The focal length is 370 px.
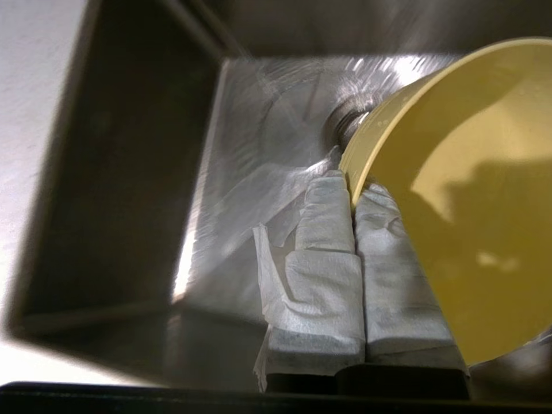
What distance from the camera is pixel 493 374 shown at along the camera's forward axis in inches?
14.52

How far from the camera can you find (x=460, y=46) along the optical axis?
0.42m

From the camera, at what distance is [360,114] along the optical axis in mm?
490

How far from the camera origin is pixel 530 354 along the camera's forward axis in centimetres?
36.0

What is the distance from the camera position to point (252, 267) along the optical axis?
49.4 centimetres

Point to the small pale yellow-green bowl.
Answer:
[505,195]

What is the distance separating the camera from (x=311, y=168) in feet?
1.64

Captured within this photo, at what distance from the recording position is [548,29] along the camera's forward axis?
1.168ft
